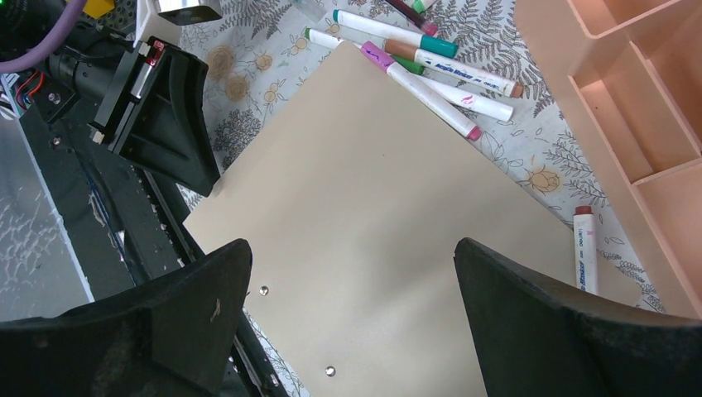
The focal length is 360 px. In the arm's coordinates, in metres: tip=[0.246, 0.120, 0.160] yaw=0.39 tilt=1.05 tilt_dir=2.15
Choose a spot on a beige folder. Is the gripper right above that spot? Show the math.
Beige folder: pixel (357, 189)
Going straight down, the gripper lands at: (413, 250)
Offset right in the picture: about -0.046 m
Offset up in the picture: about 0.052 m
Picture right, in the arm's axes = (cos(yaw), sin(yaw)) = (cos(0.39), sin(0.39)) = (0.925, 0.380)
Picture up, in the arm's axes = (-sin(yaw), cos(yaw)) = (-0.380, 0.925)
Move = offset right * picture right + offset up * picture up = -0.046 * (0.925, 0.380) + 0.052 * (-0.380, 0.925) = (-0.062, 0.031) m
Target = tip + move = (0.246, 0.120) + (-0.062, 0.031) = (0.184, 0.151) m
Length of the move = sqrt((-0.062)^2 + 0.031^2) = 0.069 m
Lined up (within 0.02 m)? 0.069 >= 0.02, so no
